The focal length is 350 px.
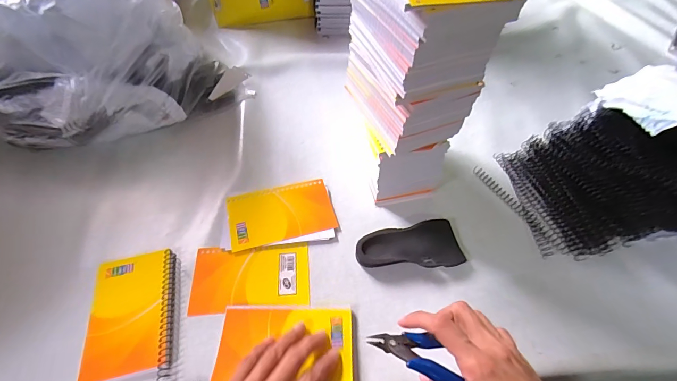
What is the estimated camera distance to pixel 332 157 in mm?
508

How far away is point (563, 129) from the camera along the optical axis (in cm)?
46.4

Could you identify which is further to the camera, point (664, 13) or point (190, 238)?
point (664, 13)

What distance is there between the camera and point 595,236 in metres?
0.40

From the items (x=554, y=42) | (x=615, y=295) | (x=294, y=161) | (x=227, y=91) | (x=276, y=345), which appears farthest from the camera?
(x=554, y=42)

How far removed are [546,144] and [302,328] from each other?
38.1 centimetres

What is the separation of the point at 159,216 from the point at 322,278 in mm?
228

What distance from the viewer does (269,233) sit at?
0.42 metres

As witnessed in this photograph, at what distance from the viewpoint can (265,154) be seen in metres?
0.52

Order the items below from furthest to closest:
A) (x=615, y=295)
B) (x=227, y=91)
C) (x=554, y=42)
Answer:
(x=554, y=42) > (x=227, y=91) > (x=615, y=295)

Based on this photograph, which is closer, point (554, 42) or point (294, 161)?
point (294, 161)

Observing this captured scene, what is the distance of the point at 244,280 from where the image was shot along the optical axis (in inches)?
15.33

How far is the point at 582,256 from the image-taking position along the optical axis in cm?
39.4

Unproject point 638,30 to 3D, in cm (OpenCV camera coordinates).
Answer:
(55.5, -29.7, 66.2)

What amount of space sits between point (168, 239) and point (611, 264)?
0.51m

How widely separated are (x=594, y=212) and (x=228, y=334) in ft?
1.38

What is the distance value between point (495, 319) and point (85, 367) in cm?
40.5

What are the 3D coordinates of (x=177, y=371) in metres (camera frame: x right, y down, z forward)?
(-0.154, 0.172, 0.331)

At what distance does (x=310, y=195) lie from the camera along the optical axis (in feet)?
1.49

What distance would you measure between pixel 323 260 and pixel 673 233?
0.40 meters

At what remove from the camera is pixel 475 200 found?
0.45 m

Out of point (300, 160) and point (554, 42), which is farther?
point (554, 42)

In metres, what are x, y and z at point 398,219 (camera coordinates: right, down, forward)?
(0.073, 0.035, 0.436)
